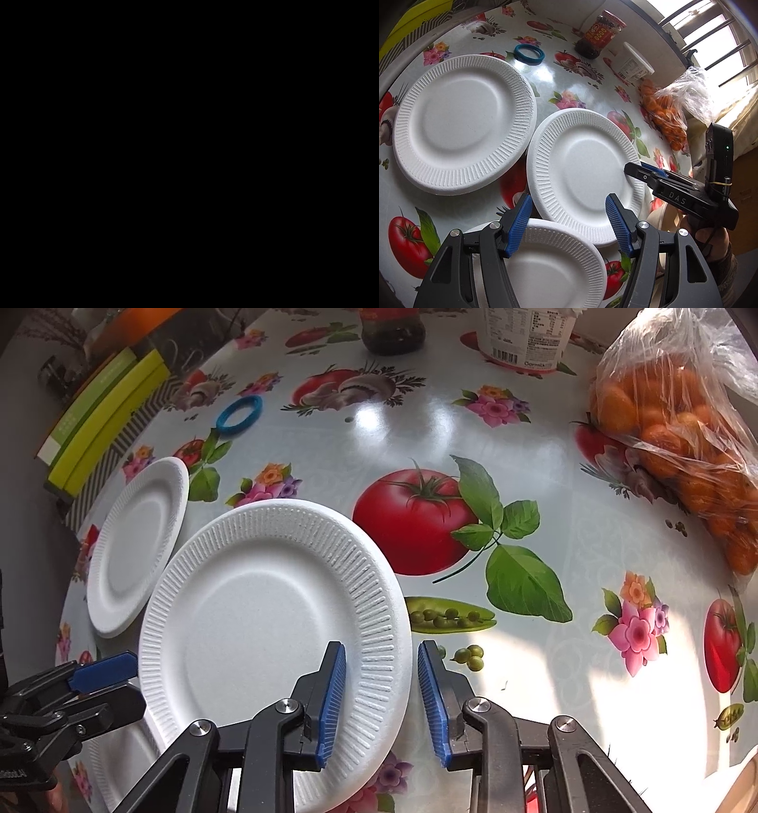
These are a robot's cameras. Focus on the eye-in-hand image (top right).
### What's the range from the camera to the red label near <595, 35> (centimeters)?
23.3 centimeters

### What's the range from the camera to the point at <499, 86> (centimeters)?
14.6 centimeters

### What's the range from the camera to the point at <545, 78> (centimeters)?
19.8 centimeters

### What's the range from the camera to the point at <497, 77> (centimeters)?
14.4 centimeters

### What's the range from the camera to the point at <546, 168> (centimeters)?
14.4 centimeters

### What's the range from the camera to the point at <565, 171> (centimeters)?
16.2 centimeters

